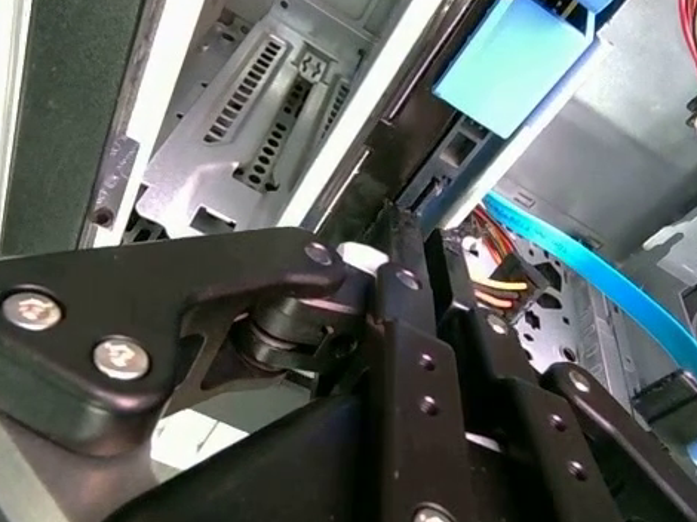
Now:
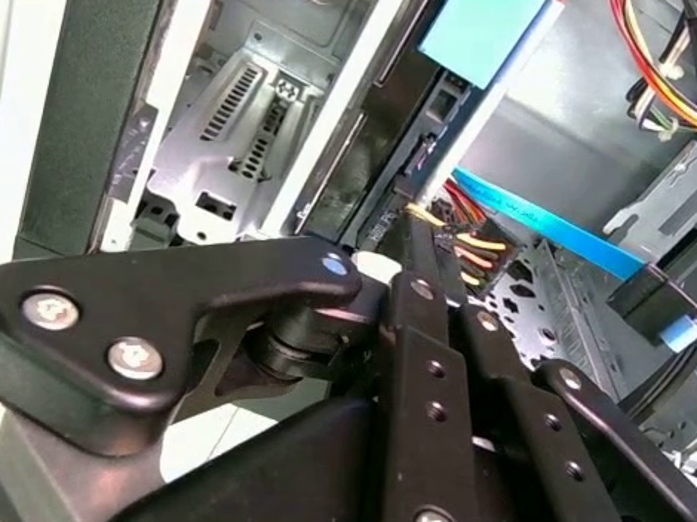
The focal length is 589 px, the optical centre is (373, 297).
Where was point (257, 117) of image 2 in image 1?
[275, 104]
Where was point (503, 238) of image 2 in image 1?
[525, 276]
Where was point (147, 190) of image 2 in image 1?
[135, 213]
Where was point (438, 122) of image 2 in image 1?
[453, 166]
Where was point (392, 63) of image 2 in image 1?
[404, 100]
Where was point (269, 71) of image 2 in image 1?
[293, 46]
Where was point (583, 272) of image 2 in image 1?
hidden
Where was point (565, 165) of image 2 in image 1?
[612, 162]
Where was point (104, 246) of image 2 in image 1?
hidden
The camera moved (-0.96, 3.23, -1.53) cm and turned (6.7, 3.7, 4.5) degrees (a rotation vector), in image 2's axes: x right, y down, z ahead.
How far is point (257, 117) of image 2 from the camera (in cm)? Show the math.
In image 1: (275, 104)
Lens distortion: small
Corrected for the turn = (275, 104) rotated by (-6.7, -3.7, -4.5) degrees = (227, 185)
Shift in y = 185 - 117 = 68 px
Pixels from centre = 185 - 297 = -112 px
Depth = (focal length * move down - pixels from centre * move ahead) / shift = (589 * 3.23 - (-112) * (-1.53)) / 68 = (1902.47 - 171.36) / 68 = 1731.11 / 68 = 25.5 cm
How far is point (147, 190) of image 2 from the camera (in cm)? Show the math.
In image 1: (135, 213)
Lens distortion: small
Corrected for the turn = (135, 213) rotated by (-6.7, -3.7, -4.5) degrees = (88, 302)
Shift in y = 302 - 190 = 112 px
Pixels from centre = 302 - 297 = 5 px
Depth = (focal length * move down - pixels from centre * move ahead) / shift = (589 * 3.23 - 5 * (-1.53)) / 112 = (1902.47 - (-7.65)) / 112 = 1910.12 / 112 = 17.1 cm
